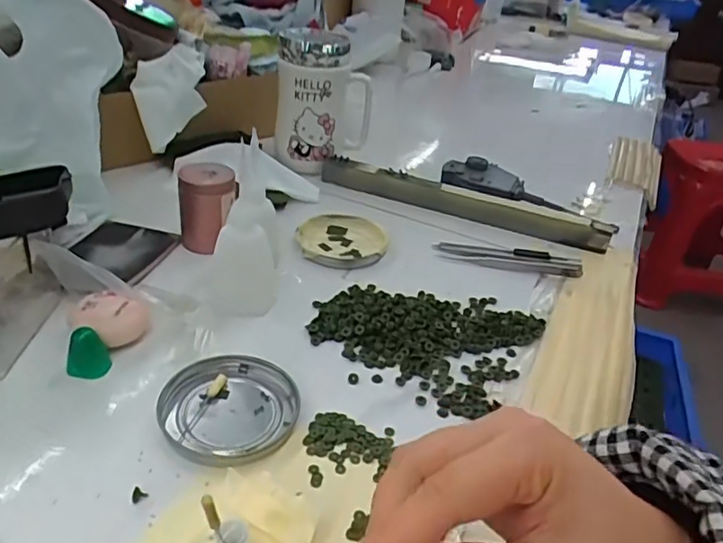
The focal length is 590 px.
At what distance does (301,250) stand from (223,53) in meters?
0.280

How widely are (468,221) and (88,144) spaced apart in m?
0.362

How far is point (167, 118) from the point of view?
0.597 meters

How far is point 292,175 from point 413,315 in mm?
260

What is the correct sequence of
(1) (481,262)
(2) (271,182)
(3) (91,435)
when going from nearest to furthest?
(3) (91,435), (1) (481,262), (2) (271,182)

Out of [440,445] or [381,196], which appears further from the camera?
[381,196]

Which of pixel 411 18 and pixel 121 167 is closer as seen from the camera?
pixel 121 167

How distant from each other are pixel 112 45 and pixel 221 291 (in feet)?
0.837

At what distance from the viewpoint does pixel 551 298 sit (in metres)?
0.492

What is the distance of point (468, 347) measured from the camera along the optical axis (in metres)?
0.422

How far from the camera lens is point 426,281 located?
54.2cm

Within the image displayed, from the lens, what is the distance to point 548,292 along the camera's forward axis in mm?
498

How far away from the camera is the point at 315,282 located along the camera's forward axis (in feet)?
1.544

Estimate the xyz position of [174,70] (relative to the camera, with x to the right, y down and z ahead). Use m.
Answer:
(-0.184, -0.199, 0.582)

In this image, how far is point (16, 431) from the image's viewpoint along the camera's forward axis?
1.061 feet

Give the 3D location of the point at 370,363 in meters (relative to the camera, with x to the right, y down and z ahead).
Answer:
(0.006, 0.062, 0.398)

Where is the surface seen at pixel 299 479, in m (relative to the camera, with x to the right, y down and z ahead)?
(-0.033, 0.111, 0.315)

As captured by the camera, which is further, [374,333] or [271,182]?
[271,182]

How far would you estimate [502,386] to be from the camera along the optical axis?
39.5cm

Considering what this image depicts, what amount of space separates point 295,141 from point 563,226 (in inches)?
11.34

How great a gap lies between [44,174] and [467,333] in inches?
11.86

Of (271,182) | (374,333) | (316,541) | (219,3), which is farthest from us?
(219,3)

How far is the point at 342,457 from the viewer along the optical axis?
0.331m
